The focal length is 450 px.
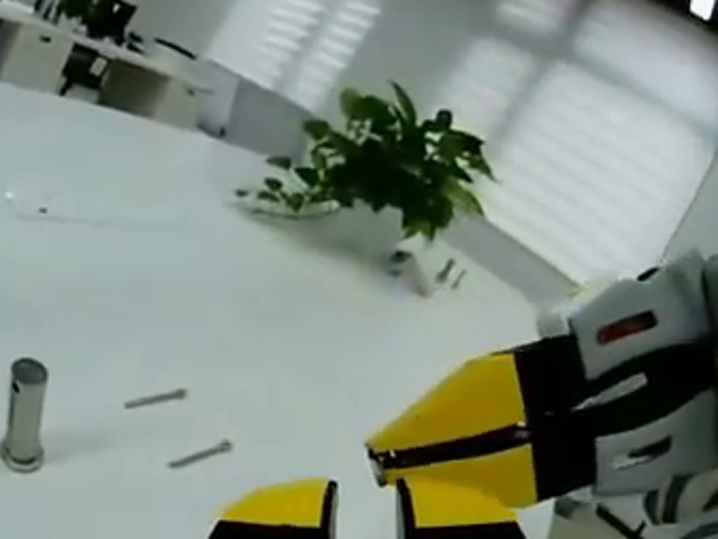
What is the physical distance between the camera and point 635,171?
2.116m

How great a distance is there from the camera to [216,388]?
0.334m

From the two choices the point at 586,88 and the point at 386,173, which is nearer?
the point at 386,173

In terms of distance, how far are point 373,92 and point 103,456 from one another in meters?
2.961

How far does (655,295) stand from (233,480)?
0.848 feet

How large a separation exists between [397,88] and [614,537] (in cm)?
252.8

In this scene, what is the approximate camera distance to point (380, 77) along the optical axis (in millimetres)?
2848

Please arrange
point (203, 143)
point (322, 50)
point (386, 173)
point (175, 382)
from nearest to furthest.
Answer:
point (175, 382)
point (386, 173)
point (203, 143)
point (322, 50)

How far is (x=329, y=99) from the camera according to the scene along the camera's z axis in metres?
3.026

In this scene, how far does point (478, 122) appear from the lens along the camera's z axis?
2.543 meters

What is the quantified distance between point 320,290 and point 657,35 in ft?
8.964

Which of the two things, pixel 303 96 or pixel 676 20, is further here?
pixel 303 96

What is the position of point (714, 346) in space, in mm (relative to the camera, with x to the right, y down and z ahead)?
(128, 27, 124)

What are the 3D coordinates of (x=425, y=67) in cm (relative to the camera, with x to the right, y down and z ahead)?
(42.8, -131.8, 271.0)

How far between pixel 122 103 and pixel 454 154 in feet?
10.013

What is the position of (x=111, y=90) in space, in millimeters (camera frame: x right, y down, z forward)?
(-1992, -1463, 3052)

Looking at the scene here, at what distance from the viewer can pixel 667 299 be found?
0.129 metres

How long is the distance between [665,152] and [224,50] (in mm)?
3503

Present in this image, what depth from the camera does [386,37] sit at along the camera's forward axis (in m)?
2.841

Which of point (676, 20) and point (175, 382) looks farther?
point (676, 20)

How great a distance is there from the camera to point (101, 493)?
0.636ft

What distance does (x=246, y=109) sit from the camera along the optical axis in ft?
4.539

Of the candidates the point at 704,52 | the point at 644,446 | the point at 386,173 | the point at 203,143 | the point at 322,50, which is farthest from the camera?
the point at 322,50
